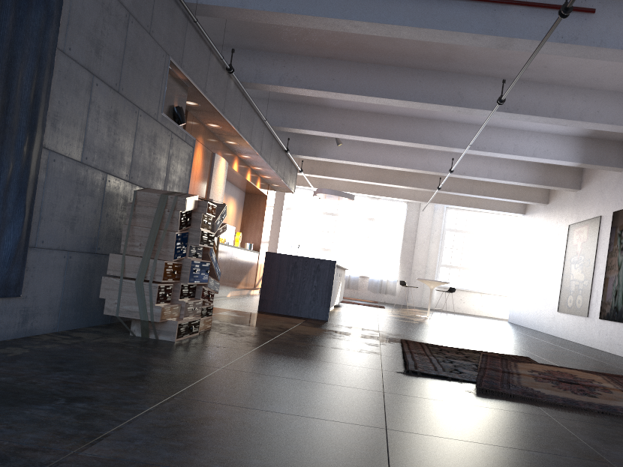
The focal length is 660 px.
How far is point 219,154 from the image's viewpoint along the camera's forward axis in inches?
446

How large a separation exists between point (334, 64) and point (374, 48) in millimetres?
892

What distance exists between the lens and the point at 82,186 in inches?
210

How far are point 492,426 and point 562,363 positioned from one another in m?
5.15

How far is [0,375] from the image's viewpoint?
3360 mm

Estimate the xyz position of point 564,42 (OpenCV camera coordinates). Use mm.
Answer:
(2650, -2006, 7010)

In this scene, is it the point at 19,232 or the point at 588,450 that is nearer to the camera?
the point at 588,450

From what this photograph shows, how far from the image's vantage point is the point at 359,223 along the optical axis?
24.3m

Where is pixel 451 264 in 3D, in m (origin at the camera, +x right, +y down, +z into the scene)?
(5.12, 1.13, 24.14)

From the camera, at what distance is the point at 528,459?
3.00m

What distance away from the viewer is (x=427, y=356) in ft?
22.4

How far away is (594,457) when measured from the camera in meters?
3.22

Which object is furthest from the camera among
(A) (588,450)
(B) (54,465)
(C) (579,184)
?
(C) (579,184)

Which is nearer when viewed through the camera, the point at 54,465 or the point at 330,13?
the point at 54,465

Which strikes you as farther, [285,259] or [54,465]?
[285,259]

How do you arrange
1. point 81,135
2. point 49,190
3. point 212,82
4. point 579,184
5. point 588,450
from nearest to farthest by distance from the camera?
point 588,450 < point 49,190 < point 81,135 < point 212,82 < point 579,184

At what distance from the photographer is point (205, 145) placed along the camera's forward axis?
1039 cm

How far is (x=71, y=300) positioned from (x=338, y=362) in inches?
88.0

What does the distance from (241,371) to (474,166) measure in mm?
12227

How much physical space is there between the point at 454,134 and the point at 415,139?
0.75 meters

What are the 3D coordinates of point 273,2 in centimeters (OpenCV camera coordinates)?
(-41, -250, 734)

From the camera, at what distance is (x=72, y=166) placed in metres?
5.13

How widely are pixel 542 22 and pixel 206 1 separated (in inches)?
142
